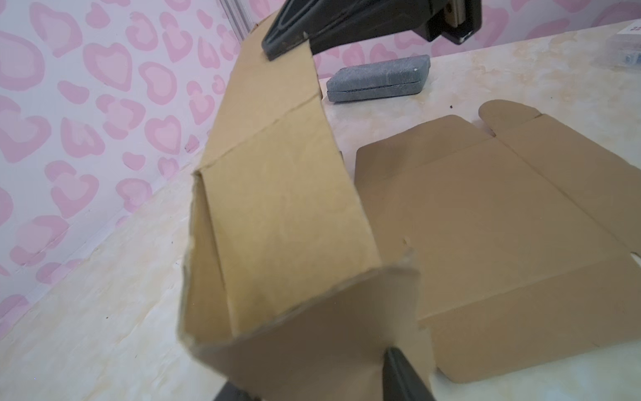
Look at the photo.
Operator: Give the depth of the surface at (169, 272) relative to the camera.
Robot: 331 mm.
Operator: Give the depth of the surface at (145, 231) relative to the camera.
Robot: 421 mm.
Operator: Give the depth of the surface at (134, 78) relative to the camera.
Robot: 508 mm.
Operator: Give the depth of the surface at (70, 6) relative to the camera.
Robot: 433 mm.
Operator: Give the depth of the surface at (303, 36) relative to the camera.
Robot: 138 mm.
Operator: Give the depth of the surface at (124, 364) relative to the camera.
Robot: 258 mm.
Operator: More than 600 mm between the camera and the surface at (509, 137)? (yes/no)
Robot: No.
